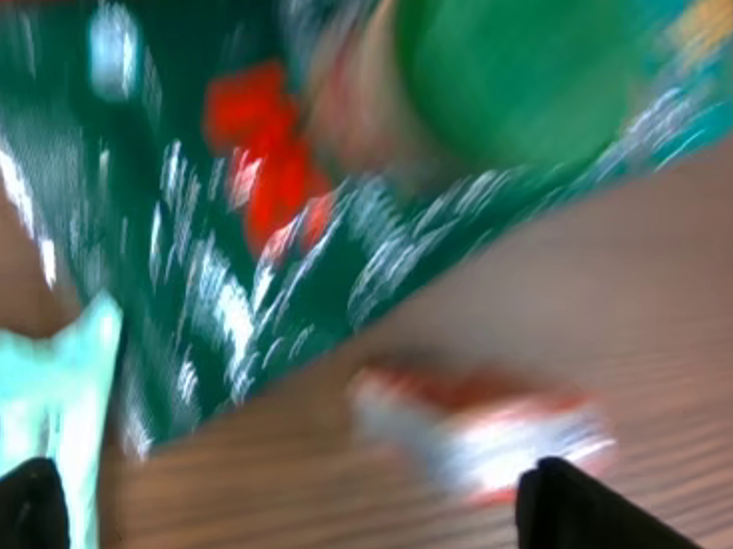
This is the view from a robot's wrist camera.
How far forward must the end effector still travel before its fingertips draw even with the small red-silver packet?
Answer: 0.075 meters
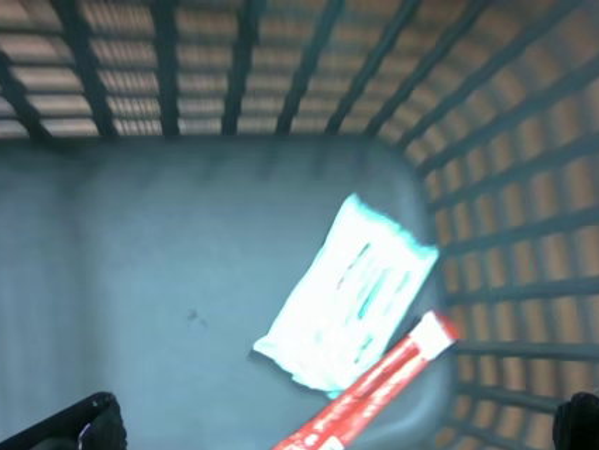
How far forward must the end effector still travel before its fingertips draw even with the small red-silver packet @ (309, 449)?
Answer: 0.134 meters
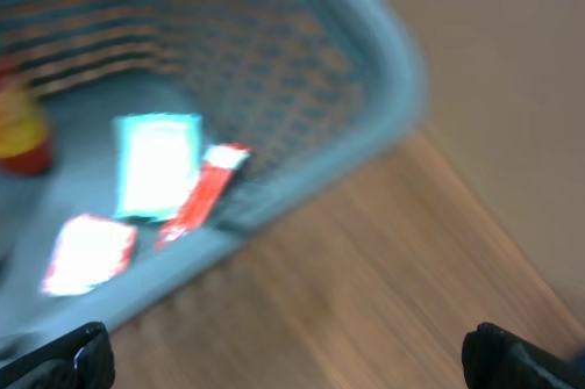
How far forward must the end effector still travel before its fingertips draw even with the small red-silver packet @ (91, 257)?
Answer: 0.227 meters
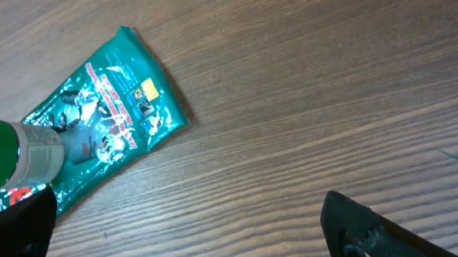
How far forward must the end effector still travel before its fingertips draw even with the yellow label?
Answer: 0.183 meters
